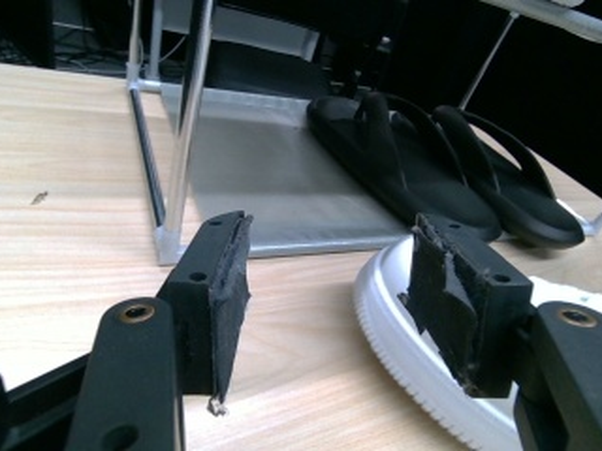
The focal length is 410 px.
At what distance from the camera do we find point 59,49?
187.1 cm

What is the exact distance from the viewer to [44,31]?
53.43 inches

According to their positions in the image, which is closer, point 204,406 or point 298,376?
point 204,406

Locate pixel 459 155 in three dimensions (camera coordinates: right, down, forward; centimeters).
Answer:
(16.2, -7.2, 41.9)

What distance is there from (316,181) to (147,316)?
319 millimetres

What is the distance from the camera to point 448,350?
87 mm

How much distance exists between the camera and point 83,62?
6.005ft

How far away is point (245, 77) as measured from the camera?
1.129m

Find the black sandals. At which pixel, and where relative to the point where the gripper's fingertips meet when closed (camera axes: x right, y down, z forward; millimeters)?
(433, 177), offset (119, -54, 279)

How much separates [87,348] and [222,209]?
13.9 cm

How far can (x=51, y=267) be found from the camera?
9.01 inches

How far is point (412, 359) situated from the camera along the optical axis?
0.195m

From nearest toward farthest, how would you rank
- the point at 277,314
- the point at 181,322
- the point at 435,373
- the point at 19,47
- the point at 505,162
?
the point at 181,322 → the point at 435,373 → the point at 277,314 → the point at 505,162 → the point at 19,47

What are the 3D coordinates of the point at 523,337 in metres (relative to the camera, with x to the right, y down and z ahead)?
(0.039, 0.020, 0.072)

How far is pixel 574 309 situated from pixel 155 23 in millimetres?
2027

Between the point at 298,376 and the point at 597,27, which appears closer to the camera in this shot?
the point at 298,376

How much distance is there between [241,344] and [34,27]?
1.645 meters

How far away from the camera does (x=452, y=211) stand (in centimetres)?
34.4
